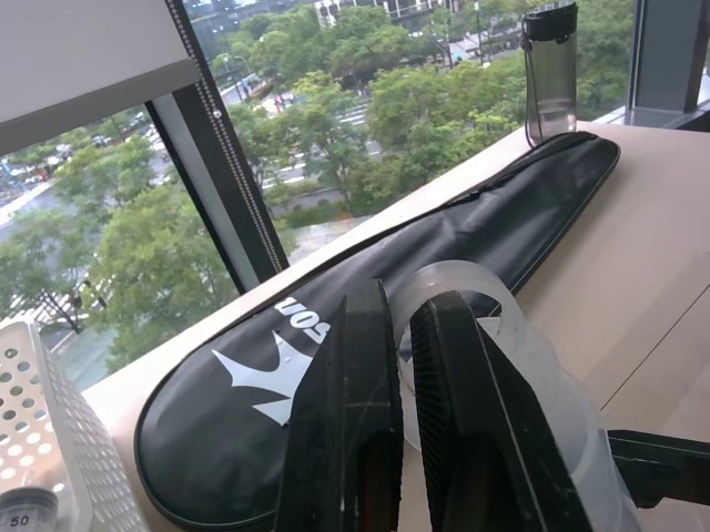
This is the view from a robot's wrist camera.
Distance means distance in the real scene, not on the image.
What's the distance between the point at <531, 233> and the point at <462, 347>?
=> 41.0 cm.
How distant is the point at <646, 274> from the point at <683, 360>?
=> 10.1 cm.
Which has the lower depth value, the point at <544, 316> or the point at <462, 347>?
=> The point at <462, 347>.
